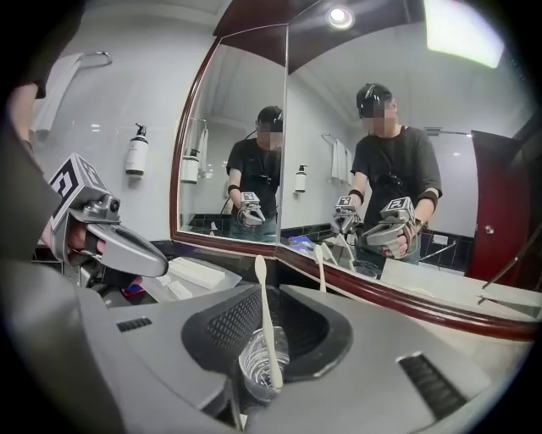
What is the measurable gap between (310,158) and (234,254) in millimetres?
818

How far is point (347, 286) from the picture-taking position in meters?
0.185

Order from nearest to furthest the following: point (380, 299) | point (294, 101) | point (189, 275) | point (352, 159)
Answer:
point (380, 299), point (189, 275), point (294, 101), point (352, 159)

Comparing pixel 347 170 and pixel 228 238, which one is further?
pixel 347 170

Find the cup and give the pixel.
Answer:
(261, 362)

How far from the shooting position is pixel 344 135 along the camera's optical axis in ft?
3.957

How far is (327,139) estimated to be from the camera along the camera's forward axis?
37.97 inches

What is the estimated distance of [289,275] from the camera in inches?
11.69

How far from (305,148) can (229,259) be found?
823mm

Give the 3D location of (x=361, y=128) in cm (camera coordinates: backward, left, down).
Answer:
(-121.3, -111.9, -114.3)

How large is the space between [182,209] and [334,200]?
1194mm

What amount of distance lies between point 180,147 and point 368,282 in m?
0.630

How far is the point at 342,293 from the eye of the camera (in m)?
0.188

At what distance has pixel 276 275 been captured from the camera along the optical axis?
337 mm

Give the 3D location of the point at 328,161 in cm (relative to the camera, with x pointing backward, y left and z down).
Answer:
(-100.6, -48.6, -50.2)

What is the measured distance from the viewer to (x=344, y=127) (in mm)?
1206

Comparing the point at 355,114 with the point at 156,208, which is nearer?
the point at 156,208

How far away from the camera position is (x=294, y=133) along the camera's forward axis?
71.4cm
